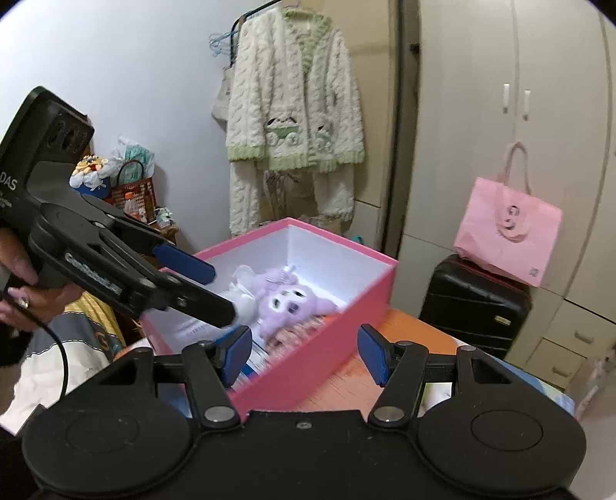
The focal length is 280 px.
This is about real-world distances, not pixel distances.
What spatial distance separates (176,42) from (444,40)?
3.949 ft

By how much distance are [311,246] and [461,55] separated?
871 millimetres

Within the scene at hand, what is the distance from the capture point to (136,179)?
112.4cm

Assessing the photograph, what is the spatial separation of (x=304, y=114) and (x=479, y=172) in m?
0.65

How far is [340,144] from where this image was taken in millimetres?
1070

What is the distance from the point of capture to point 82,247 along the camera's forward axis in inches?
4.09

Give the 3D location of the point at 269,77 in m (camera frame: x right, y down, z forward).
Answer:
(-0.117, -0.645, 0.812)

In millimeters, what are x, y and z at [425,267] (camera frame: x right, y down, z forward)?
(487, -4, 1085)

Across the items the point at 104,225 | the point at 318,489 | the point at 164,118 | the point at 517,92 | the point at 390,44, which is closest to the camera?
the point at 318,489

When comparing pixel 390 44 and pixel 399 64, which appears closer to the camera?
pixel 399 64

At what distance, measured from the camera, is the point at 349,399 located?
12.38 inches

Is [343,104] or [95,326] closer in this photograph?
[95,326]

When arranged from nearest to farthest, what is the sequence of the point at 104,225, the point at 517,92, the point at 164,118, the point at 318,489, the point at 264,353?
the point at 318,489, the point at 104,225, the point at 264,353, the point at 517,92, the point at 164,118

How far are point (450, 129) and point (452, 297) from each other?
0.57 metres

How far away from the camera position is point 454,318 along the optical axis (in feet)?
2.70

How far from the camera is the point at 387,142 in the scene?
3.629ft

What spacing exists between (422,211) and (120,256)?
3.464 ft

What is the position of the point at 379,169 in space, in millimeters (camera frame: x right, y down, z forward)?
(333, -433, 1179)

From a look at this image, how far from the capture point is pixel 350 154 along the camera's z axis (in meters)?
1.07

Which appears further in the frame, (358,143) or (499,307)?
(358,143)

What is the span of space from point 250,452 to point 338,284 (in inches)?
16.58

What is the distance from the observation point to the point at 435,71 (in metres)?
0.75

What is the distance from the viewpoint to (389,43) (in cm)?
87.5
